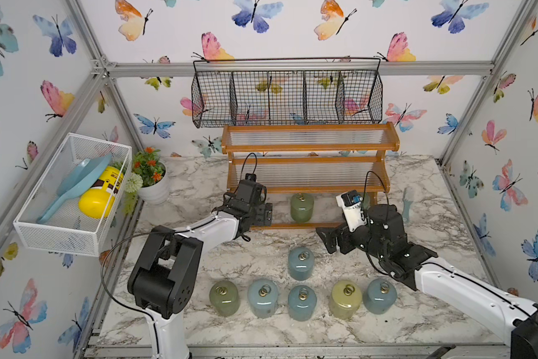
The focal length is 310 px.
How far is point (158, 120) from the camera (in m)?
1.12
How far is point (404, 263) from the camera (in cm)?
60.6
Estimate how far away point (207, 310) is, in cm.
87.3
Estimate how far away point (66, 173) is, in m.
0.79
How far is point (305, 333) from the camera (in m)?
0.84
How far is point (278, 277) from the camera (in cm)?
93.6
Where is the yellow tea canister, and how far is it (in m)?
(346, 295), 0.806 m
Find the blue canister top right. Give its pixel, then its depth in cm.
(302, 300), 80.3 cm
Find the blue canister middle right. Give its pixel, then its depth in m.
(301, 259), 0.873 m
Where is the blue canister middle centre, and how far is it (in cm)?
(380, 294), 82.2 cm
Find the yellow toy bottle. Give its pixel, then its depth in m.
(97, 203), 0.710 m
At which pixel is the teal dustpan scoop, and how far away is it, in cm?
(98, 164), 71.0 cm
